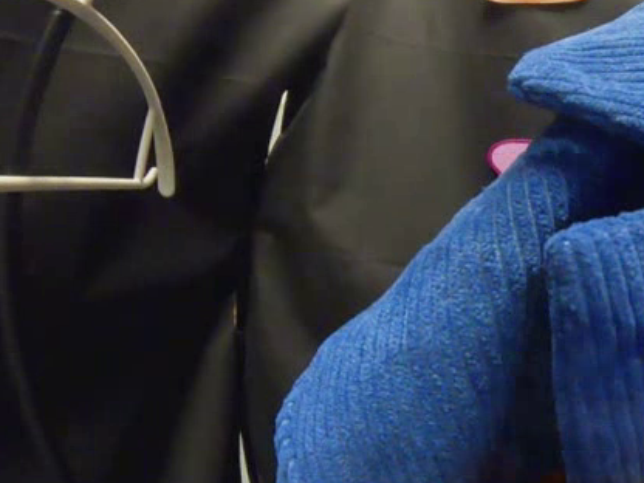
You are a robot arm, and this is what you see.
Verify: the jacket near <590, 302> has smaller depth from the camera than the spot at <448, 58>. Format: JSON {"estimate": true}
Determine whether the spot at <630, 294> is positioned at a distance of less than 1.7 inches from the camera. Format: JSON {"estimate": false}
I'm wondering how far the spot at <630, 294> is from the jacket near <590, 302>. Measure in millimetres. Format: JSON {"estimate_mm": 8}
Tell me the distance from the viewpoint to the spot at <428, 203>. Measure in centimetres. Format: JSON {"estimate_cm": 64.7}
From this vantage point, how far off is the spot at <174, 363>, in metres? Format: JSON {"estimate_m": 0.648}
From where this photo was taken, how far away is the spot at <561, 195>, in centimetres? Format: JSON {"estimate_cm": 9.6}
